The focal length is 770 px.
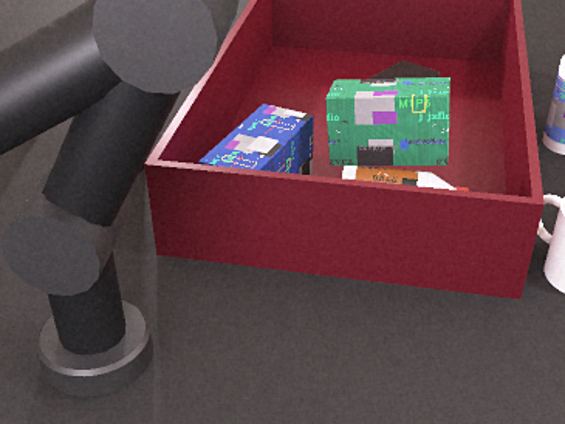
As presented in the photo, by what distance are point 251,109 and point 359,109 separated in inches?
12.18

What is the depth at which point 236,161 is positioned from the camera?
860mm

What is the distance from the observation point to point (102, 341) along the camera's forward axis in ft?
2.266

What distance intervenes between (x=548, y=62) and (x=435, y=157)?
511mm

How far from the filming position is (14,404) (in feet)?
2.271

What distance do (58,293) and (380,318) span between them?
1.067 feet

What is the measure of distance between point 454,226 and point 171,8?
0.401 meters

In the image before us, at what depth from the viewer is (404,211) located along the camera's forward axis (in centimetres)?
77.4

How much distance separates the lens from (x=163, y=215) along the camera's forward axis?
33.01 inches

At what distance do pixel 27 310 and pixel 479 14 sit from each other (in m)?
0.839

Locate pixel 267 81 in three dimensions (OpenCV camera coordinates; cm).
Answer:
(-2.5, -20.6, 123.1)

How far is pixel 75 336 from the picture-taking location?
683mm

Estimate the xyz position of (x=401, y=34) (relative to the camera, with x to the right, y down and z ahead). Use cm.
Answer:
(19.5, -29.0, 128.8)

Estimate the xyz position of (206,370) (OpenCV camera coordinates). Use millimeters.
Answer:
(-72, 151, 726)

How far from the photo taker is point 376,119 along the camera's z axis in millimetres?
880

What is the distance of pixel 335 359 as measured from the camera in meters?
0.737

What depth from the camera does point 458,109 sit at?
3.772ft
